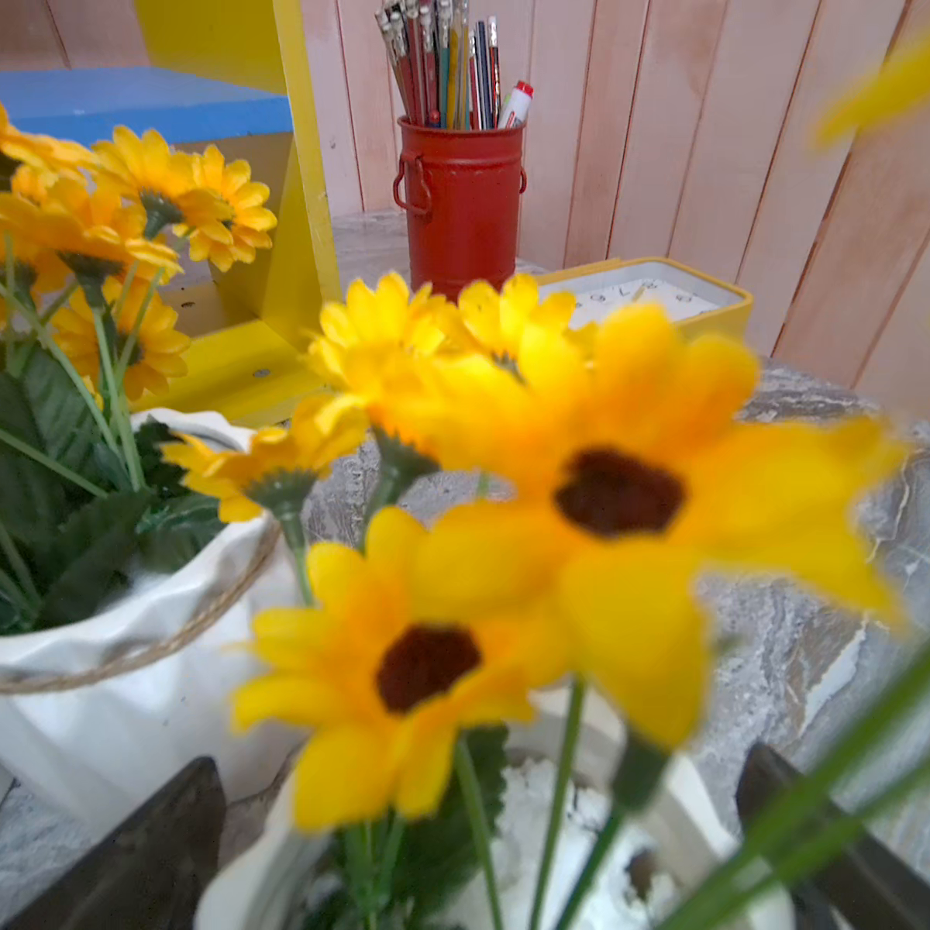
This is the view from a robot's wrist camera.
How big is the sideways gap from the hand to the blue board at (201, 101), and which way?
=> From here, 4.4 inches left.
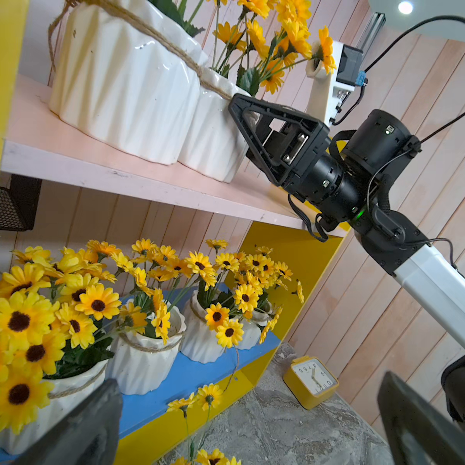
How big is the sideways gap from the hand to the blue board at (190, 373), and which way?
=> From here, 3.4 inches left.
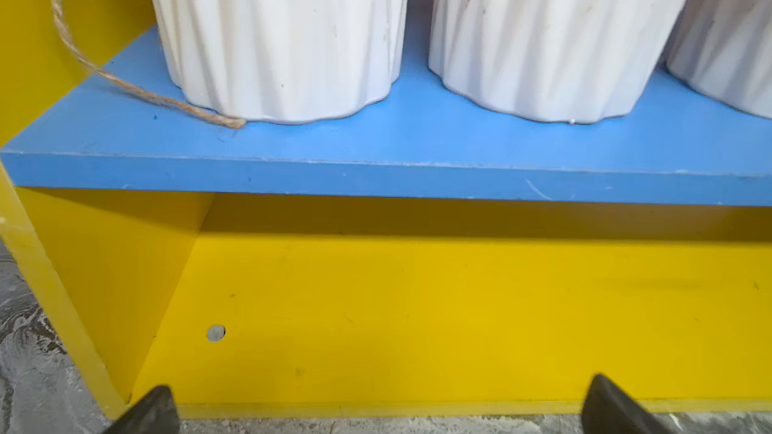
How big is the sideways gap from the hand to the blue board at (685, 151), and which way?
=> From here, 3.9 inches right.
